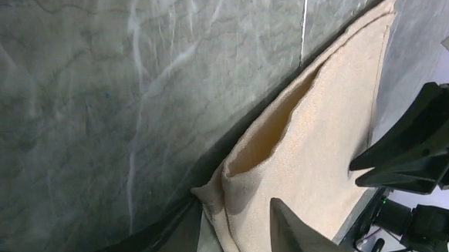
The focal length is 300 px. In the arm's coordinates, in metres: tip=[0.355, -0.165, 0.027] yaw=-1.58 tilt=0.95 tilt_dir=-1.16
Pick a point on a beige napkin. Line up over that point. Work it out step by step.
Beige napkin: at (292, 157)
Going straight down, the gripper lands at: (221, 196)
Offset right in the picture ≈ 0.075 m
Offset up in the picture ≈ -0.010 m, ignoring height (the point only appears above the landing spot because of the viewpoint)
Picture right, in the arm's axes = (cos(yaw), sin(yaw)) = (cos(-1.58), sin(-1.58)) = (-0.009, -1.000)
Picture up, in the arm's axes = (-sin(yaw), cos(yaw)) = (1.000, -0.009)
Move = offset right × picture right + offset up × picture up = 0.075 × (-0.009, -1.000) + (-0.010) × (1.000, -0.009) = (-0.011, -0.075) m
New position = tip + move = (0.355, -0.165) + (-0.011, -0.075) = (0.344, -0.240) m
Distance to move = √((-0.011)² + (-0.075)²) = 0.076 m
Lined up before moving (within 0.02 m)? 0.076 ≥ 0.02, so no
